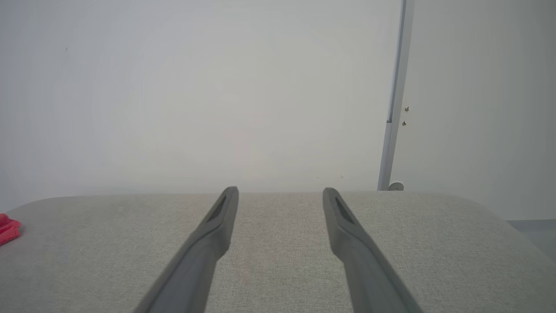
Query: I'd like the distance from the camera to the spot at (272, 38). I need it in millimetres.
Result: The camera is 480 mm from the spot at (272, 38).
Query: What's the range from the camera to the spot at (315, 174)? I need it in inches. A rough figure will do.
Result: Its depth is about 23 in.
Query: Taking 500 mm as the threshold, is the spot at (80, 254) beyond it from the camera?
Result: no
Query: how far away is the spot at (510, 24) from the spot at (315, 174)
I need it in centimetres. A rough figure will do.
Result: They're about 60 cm apart.
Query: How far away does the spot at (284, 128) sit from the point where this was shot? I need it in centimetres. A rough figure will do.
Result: Looks like 55 cm.
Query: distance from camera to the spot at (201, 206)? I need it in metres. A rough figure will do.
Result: It's roughly 0.42 m from the lens.
